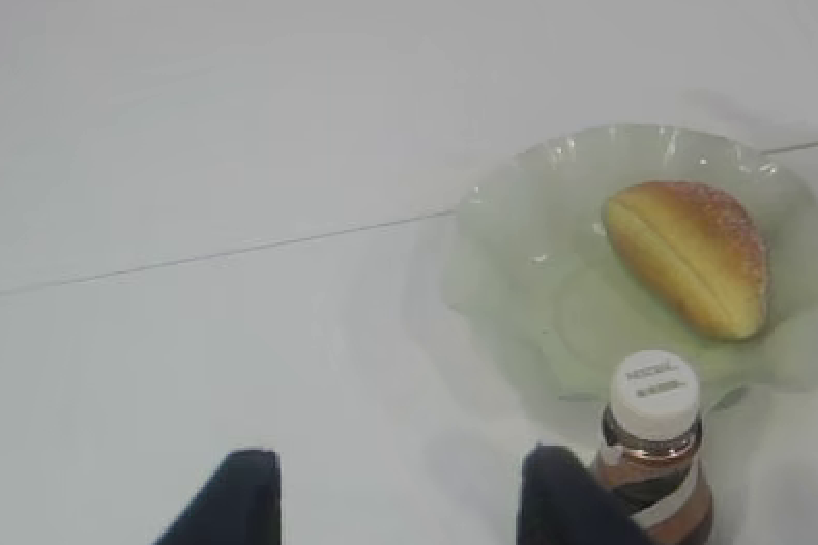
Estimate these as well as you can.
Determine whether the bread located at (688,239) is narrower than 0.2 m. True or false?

true

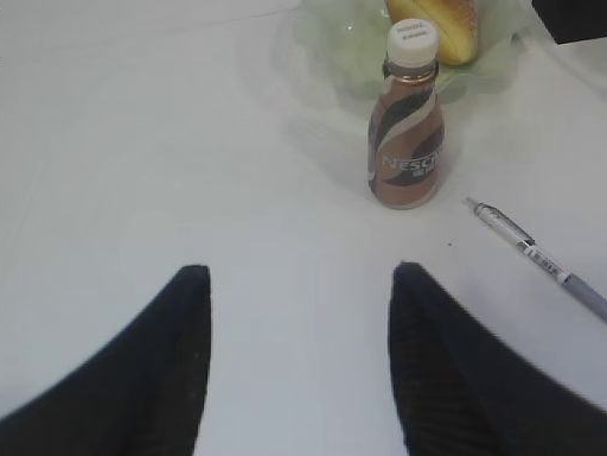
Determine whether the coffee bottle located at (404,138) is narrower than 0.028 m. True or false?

false

